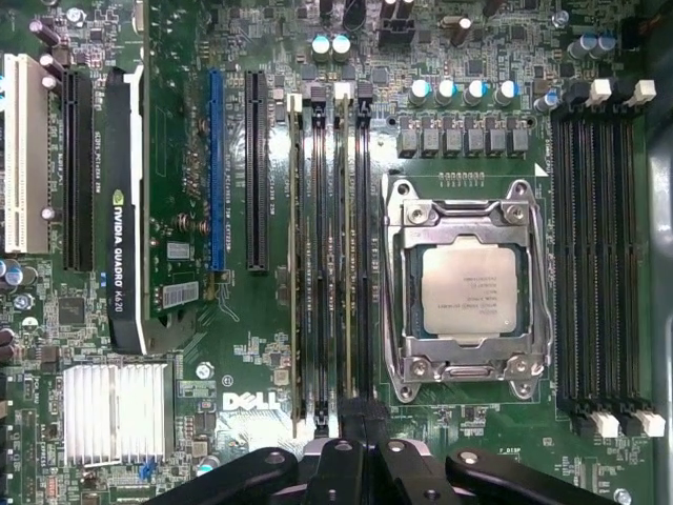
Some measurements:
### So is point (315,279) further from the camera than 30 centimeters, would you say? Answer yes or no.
No

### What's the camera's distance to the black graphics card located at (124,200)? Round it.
12 centimeters

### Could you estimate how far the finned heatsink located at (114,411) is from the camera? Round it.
18 centimeters

